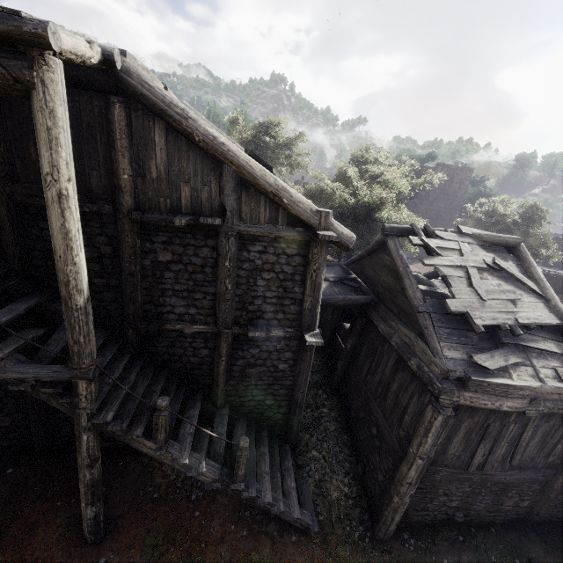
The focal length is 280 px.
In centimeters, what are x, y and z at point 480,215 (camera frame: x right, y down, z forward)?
(1819, -598, 2570)

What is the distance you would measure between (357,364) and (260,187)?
800cm

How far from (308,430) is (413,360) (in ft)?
16.7

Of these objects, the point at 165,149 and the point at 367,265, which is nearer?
the point at 165,149

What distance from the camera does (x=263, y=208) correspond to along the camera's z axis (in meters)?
7.07

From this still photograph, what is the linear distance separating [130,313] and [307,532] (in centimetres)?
789

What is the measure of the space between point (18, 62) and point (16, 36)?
0.30 meters

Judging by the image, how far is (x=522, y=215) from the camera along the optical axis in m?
22.2

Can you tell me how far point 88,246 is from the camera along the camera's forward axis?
269 inches

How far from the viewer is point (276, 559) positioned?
7410mm

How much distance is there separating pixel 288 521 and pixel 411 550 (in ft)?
11.9

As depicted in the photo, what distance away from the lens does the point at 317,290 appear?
25.4 ft

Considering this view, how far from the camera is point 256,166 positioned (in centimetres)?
663

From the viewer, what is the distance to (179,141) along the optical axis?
6.33 metres

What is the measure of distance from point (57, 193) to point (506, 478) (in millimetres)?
12754

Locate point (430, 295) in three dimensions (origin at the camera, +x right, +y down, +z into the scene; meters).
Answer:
(7.11, 0.65, 13.42)

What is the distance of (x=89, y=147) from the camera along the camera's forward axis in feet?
20.1

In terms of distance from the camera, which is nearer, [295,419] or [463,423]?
[463,423]

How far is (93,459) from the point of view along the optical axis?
6258mm

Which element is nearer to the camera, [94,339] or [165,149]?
[94,339]

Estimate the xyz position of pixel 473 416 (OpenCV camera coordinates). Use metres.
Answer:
(5.00, 3.52, 7.33)

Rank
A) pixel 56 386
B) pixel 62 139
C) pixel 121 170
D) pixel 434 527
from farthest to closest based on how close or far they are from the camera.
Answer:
1. pixel 434 527
2. pixel 121 170
3. pixel 56 386
4. pixel 62 139

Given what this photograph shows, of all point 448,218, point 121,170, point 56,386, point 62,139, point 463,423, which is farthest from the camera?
point 448,218
